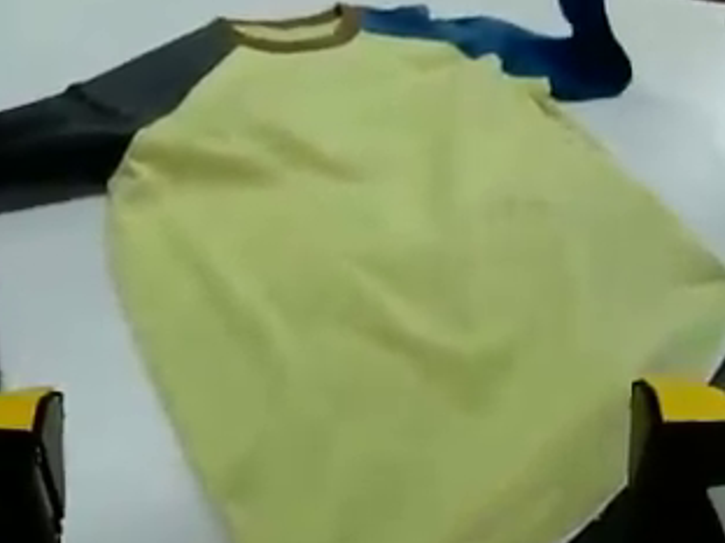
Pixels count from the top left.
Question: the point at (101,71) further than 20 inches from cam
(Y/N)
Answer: N.

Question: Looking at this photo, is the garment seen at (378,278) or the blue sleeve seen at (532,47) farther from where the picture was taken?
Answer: The blue sleeve.

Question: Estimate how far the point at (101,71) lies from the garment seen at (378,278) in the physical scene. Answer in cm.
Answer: Approx. 26.1 centimetres.

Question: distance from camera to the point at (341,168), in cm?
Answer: Approx. 28.8 centimetres.

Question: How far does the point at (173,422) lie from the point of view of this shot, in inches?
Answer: Approx. 7.3 inches.

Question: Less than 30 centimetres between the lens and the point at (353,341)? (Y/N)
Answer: Y.

